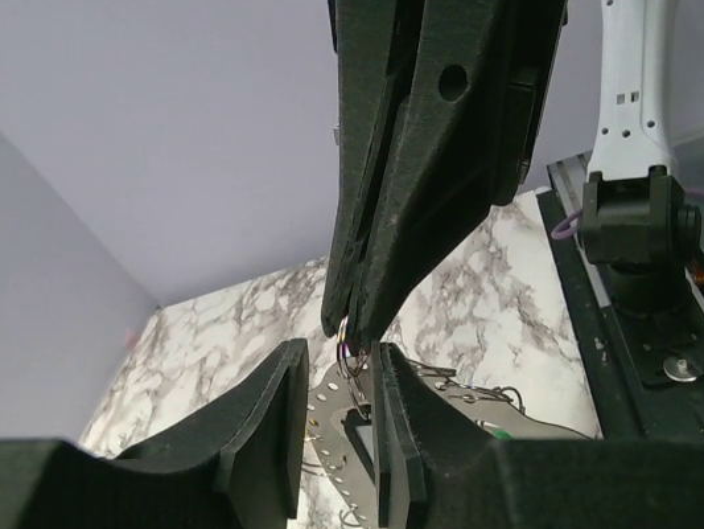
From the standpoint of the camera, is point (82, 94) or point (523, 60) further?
point (82, 94)

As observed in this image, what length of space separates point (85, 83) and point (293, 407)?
2.566ft

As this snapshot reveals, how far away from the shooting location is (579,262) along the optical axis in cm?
58.6

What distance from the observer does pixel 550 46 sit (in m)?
0.16

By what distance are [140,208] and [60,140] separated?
15.1cm

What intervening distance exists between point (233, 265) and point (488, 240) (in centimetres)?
46.0

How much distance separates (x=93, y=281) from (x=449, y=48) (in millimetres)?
880

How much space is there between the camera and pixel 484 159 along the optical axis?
17.7 centimetres

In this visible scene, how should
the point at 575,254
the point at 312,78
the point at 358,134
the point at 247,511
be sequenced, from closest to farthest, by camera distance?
1. the point at 247,511
2. the point at 358,134
3. the point at 575,254
4. the point at 312,78

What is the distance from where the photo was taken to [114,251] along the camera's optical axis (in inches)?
36.93

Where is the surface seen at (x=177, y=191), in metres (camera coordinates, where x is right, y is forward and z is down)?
(-0.280, 0.844, -0.117)

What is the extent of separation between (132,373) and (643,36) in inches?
31.97

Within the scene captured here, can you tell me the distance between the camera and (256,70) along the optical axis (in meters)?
0.71

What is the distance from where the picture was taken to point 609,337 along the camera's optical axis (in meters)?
0.49

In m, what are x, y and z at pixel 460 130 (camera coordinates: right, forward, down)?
(0.033, 0.160, -0.041)

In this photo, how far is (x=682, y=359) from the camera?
43.2 cm

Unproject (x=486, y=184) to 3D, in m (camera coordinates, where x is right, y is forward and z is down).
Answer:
(0.048, 0.186, -0.028)

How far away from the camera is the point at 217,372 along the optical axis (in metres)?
0.74

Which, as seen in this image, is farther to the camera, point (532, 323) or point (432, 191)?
point (532, 323)

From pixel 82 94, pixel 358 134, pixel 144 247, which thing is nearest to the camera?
pixel 358 134

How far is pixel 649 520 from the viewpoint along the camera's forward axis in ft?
0.10
